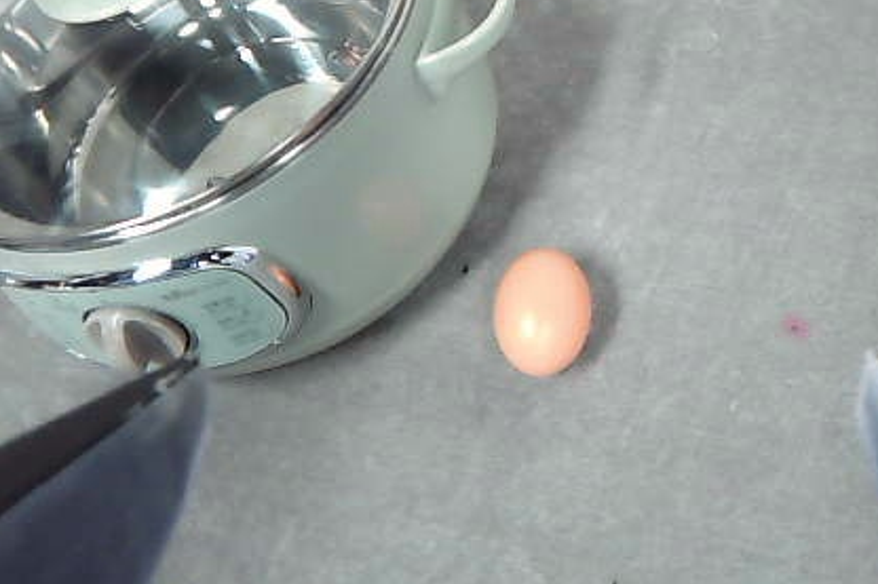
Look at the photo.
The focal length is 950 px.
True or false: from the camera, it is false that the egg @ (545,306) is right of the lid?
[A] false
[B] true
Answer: A
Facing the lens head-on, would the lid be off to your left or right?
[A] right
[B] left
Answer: A
